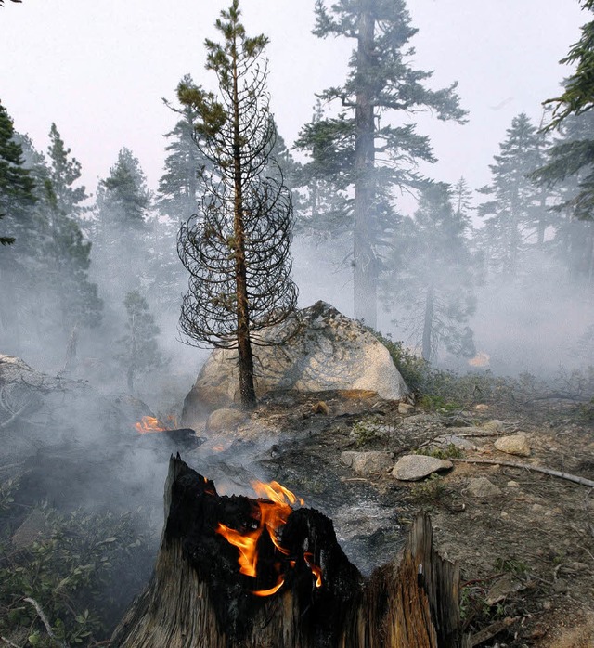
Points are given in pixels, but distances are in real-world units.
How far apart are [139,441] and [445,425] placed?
6547mm

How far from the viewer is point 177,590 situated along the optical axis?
9.30ft

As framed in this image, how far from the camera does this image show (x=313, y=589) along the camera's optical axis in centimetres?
245

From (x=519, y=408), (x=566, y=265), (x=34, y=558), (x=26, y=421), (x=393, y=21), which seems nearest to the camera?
(x=34, y=558)

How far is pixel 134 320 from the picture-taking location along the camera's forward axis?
2275 centimetres

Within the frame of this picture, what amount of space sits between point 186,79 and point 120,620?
33.3 m

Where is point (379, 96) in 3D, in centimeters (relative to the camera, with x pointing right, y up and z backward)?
(455, 1261, -2094)

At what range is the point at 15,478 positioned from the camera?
5.39 metres

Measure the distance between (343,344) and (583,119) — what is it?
33.6 metres

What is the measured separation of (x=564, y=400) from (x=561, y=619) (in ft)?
31.8

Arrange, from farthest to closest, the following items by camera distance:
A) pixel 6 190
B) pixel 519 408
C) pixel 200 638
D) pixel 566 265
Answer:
pixel 566 265 → pixel 6 190 → pixel 519 408 → pixel 200 638

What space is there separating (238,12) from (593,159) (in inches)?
449

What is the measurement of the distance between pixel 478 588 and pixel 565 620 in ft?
2.10

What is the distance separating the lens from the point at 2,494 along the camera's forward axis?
16.8 feet

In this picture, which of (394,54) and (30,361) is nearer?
(394,54)

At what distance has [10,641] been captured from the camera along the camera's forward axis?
123 inches

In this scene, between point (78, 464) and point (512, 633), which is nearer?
point (512, 633)

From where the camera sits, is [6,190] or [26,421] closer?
[26,421]

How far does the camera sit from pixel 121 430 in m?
9.19

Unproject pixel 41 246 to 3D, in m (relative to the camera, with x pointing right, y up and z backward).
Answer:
(-16.35, 4.96, -24.19)

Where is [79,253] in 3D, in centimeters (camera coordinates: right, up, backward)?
(-1373, 442, -2386)

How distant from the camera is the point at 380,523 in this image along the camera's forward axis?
16.8ft

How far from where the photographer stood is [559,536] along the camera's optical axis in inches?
171
